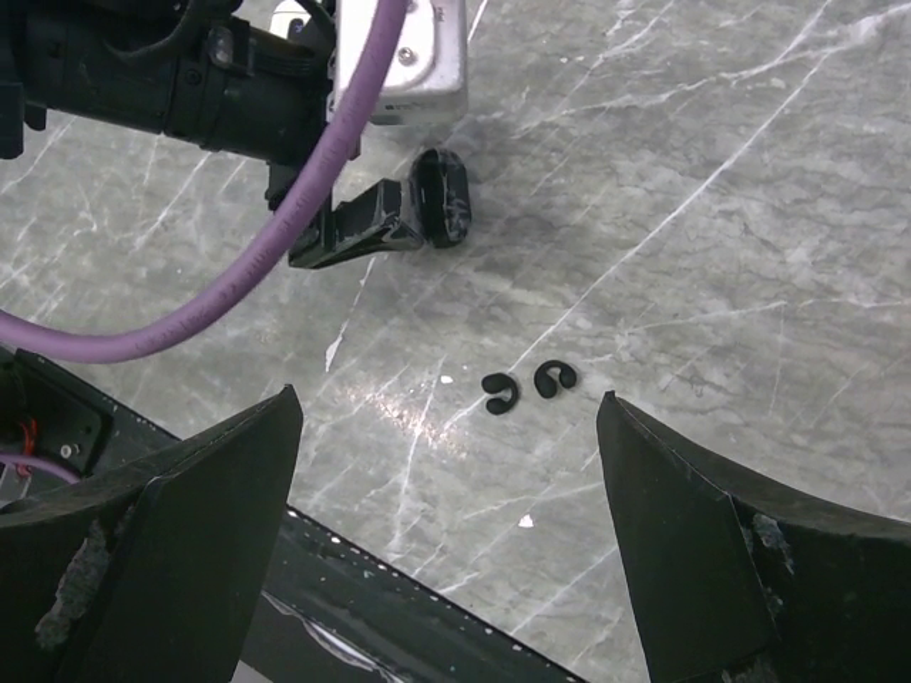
Q1. so is the black earbud at 545,384 left of the tool tip or what
A. No
B. Yes
A1. A.

Q2. Teleop check — nudging the hand 7.2 cm forward, would it still be short of the black earbud at 545,384?
A. No
B. Yes
A2. B.

